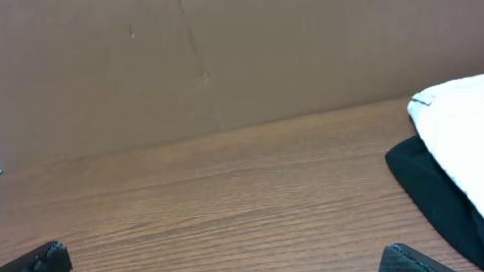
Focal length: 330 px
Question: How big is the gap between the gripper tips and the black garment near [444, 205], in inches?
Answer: 12.5

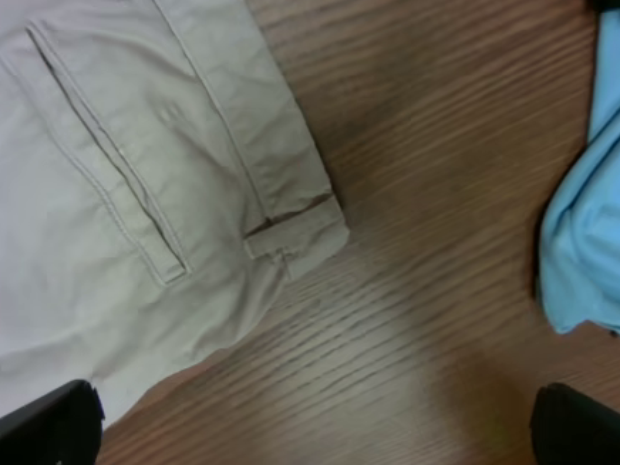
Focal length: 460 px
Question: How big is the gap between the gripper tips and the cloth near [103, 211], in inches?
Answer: 8.0

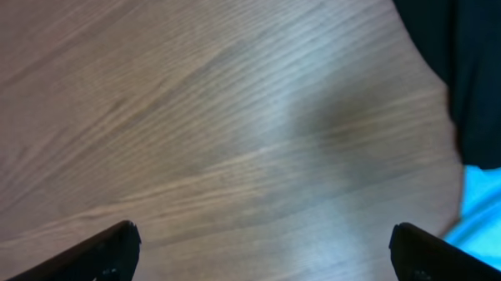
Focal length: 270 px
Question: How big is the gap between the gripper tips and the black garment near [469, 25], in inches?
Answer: 10.0

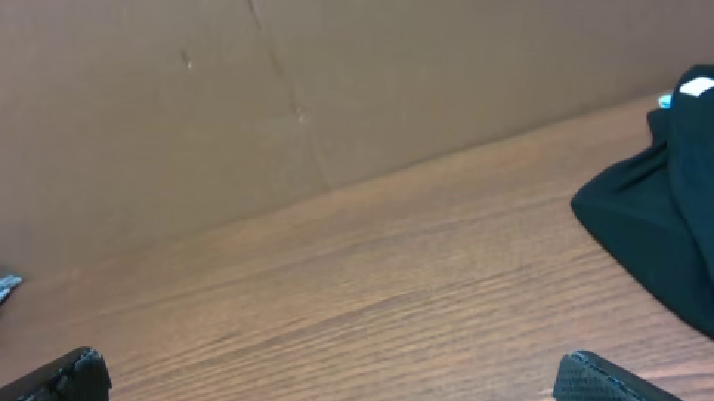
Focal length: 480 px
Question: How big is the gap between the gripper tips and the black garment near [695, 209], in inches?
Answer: 13.8

